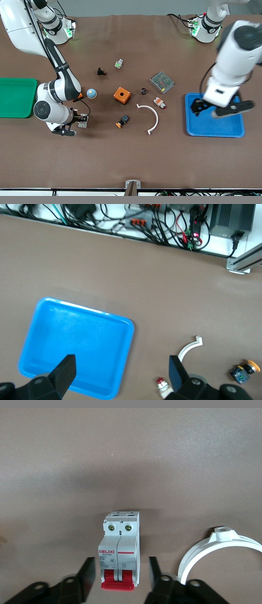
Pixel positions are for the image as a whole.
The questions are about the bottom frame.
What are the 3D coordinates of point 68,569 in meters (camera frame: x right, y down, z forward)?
(-0.096, 0.095, 0.237)

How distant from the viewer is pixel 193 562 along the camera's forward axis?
18.9 cm

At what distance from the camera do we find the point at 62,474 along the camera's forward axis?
0.197 metres

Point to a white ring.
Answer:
(217, 547)

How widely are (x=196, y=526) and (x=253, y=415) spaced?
131 mm

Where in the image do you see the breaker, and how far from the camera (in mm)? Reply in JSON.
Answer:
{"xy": [119, 551], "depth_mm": 147}

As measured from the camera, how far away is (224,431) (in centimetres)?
16.7

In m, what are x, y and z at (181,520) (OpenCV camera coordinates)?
(0.063, 0.018, 0.199)

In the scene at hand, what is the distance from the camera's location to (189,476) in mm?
183

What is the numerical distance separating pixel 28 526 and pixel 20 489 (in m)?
0.053

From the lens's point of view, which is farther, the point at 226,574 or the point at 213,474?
the point at 226,574

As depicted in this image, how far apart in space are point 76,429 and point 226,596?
296mm

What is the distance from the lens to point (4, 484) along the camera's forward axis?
20.9cm

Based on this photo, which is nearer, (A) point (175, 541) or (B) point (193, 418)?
(B) point (193, 418)

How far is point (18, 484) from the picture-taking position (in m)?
0.207

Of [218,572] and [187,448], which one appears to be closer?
[187,448]

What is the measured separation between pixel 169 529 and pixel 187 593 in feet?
0.345

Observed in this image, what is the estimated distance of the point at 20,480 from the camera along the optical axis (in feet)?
0.672

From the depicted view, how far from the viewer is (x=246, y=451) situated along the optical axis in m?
0.170
